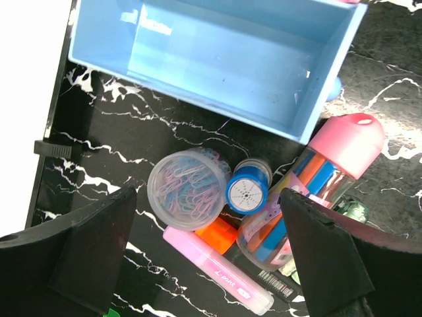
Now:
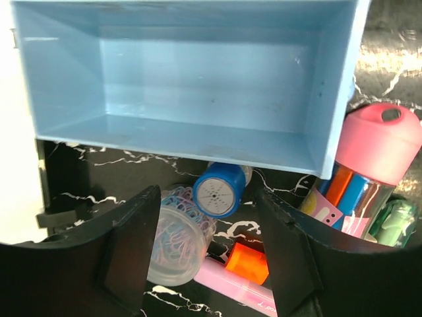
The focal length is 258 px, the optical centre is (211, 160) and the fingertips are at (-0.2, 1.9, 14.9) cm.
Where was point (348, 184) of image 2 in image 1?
[319, 170]
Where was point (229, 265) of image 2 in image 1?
[199, 230]
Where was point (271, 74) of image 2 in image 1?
[277, 70]
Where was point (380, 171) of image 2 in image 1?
[347, 162]
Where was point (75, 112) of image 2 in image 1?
[104, 54]
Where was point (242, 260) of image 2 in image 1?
[211, 228]
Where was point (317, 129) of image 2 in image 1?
[305, 110]
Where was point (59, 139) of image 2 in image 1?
[88, 64]
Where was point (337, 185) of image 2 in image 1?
[310, 170]
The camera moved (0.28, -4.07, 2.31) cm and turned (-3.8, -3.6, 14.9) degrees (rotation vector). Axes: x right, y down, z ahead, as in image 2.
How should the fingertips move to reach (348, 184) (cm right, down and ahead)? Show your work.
Match in image 1: (319, 170)
Lens distortion: small
Corrected for the turn = (319, 170) rotated by (3.8, 3.6, -14.9) degrees = (335, 122)
Parallax in y = 122 - 184 = -62 px
Pixels from centre = 122 - 160 = -38 px
Depth = (focal length * move down - pixels from centre * move ahead) / parallax = (258 * (-4.07) - (-38) * 2.31) / (-62) = (-1050.06 - (-87.78)) / (-62) = -962.28 / (-62) = 15.5 cm
Right of the camera = (x - centre x) * depth / focal length = (348 - 211) * 15.5 / 258 = 8.2 cm
Down from the camera = (y - centre y) * depth / focal length = (184 - 160) * 15.5 / 258 = 1.4 cm
Offset = (right, down, depth) - fingertips = (8.2, 1.4, 15.5) - (-0.2, 1.9, 14.9) = (8.4, -0.5, 0.6) cm
Between the fingers? no
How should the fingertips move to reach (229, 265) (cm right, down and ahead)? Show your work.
Match in image 1: (199, 230)
Lens distortion: small
Corrected for the turn = (199, 230) rotated by (3.8, 3.6, -14.9) degrees = (231, 211)
Parallax in y = 211 - 265 = -54 px
Pixels from centre = 211 - 160 = 51 px
Depth = (focal length * move down - pixels from centre * move ahead) / parallax = (258 * (-4.07) - 51 * 2.31) / (-54) = (-1050.06 - 117.81) / (-54) = -1167.87 / (-54) = 21.6 cm
Right of the camera = (x - centre x) * depth / focal length = (229 - 211) * 21.6 / 258 = 1.5 cm
Down from the camera = (y - centre y) * depth / focal length = (265 - 160) * 21.6 / 258 = 8.8 cm
Offset = (right, down, depth) - fingertips = (1.5, 8.8, 21.6) - (-0.2, 1.9, 14.9) = (1.7, 6.9, 6.7) cm
Between the fingers? no
